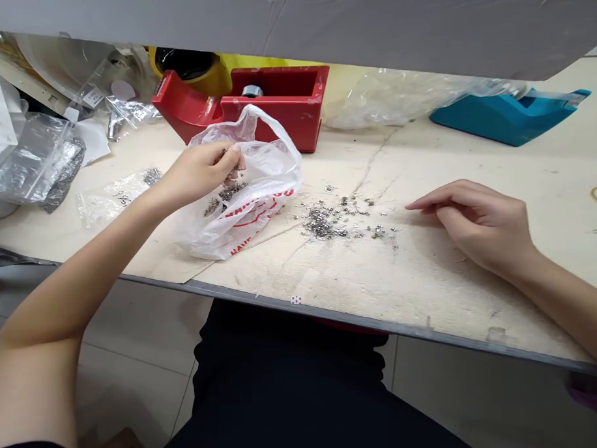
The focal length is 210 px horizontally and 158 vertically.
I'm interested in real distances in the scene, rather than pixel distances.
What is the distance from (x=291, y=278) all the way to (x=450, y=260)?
0.604 feet

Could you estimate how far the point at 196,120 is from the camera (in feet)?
0.83

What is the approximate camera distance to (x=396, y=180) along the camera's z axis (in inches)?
11.89

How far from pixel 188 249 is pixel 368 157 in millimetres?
292

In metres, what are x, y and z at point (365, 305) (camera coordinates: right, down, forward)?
(0.073, 0.125, 0.259)

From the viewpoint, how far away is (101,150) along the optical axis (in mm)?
288

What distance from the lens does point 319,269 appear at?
267 mm

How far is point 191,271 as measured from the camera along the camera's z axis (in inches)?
10.06

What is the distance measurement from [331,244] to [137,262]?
0.27 meters

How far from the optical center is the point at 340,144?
31.6 cm

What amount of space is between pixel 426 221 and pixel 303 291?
188 millimetres

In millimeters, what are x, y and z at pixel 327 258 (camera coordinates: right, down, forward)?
(32, 58, 271)

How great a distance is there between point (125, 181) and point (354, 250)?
370 mm

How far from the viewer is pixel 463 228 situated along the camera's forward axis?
223mm

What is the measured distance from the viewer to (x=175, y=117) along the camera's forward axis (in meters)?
0.23

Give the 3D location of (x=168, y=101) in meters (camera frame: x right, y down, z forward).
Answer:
(-0.156, -0.197, 0.220)

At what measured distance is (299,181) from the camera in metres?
0.24
